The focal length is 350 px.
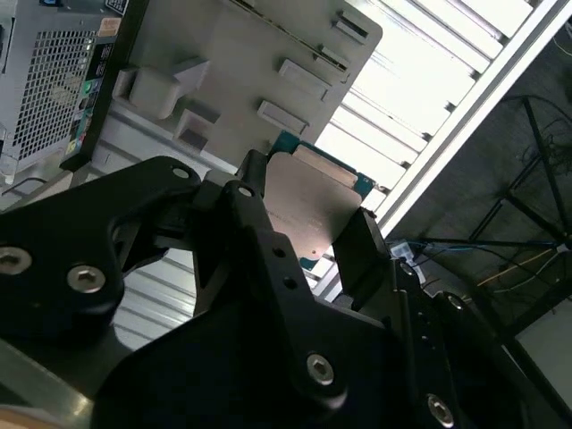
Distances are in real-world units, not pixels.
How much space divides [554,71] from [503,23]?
103.8 centimetres

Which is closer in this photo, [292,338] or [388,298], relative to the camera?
[292,338]

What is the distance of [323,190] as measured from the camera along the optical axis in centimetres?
14.3

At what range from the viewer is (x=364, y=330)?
0.279 feet

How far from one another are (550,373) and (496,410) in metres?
1.412

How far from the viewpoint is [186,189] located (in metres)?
0.100

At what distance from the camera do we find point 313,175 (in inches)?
5.51

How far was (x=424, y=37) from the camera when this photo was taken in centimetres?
36.1

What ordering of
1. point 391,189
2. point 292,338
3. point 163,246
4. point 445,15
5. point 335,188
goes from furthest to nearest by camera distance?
1. point 391,189
2. point 445,15
3. point 335,188
4. point 163,246
5. point 292,338

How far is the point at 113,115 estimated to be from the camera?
1.311 feet

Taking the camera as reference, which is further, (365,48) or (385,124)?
(385,124)

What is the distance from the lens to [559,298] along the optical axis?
3.887ft

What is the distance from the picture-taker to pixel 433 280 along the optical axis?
1.487 meters

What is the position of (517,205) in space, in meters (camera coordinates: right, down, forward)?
(0.867, -0.028, 1.302)

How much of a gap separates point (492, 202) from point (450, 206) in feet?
0.526

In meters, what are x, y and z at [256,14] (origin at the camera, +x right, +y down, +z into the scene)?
(-0.026, -0.189, 0.335)

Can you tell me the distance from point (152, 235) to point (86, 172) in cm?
37.2

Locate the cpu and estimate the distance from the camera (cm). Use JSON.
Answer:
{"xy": [313, 206], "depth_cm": 14.6}
